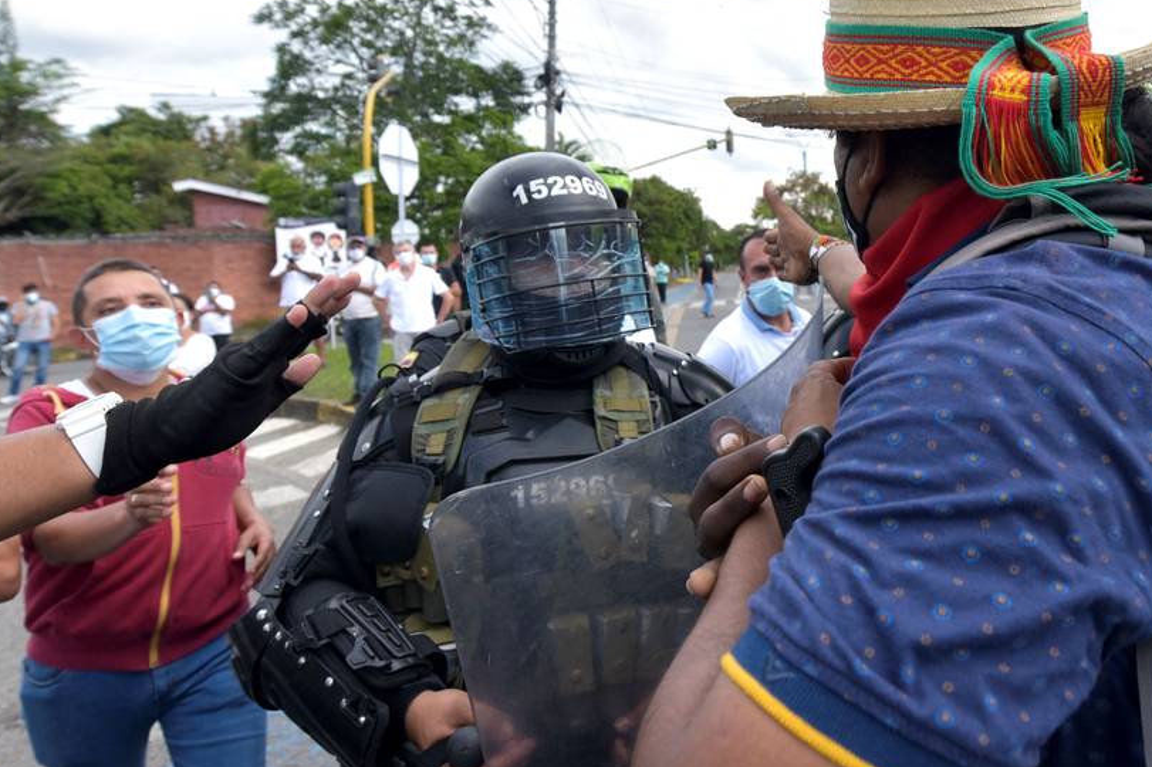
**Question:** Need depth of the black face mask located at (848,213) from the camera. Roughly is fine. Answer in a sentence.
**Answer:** It's about 952 mm away.

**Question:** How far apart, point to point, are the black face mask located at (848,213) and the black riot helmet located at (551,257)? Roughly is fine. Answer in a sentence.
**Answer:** It comes to 826 mm.

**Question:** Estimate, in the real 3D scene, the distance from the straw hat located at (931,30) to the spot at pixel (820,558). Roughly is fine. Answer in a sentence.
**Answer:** My estimate is 396 mm.

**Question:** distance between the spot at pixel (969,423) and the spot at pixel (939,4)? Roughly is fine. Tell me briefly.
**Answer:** Around 339 mm.

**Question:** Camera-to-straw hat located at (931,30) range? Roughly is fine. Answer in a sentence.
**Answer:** The straw hat located at (931,30) sits about 868 mm away.

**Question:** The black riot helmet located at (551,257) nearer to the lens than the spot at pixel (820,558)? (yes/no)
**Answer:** no

